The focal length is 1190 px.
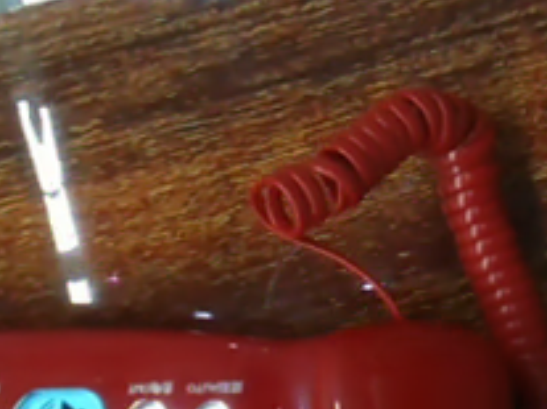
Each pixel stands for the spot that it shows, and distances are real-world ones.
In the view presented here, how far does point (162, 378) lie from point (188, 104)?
71 millimetres

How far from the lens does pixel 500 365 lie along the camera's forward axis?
0.902 feet

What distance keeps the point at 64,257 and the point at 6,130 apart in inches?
1.40

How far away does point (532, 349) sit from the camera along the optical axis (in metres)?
0.293

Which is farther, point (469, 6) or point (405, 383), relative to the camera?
point (469, 6)

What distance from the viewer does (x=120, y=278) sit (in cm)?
31.6

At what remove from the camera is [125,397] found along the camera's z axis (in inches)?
11.39

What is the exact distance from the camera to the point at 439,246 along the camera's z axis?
1.003ft

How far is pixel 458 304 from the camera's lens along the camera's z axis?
0.305m

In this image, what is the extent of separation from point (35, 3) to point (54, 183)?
0.151 ft

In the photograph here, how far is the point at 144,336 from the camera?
29.4cm

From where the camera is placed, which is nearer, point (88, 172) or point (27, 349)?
point (27, 349)

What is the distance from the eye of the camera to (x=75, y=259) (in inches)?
12.49

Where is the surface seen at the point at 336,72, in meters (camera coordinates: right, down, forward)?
(0.016, -0.034, 0.307)

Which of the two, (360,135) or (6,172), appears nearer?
(360,135)

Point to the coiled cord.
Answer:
(484, 262)

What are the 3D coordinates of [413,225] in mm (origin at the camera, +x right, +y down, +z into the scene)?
(36, 5, 306)
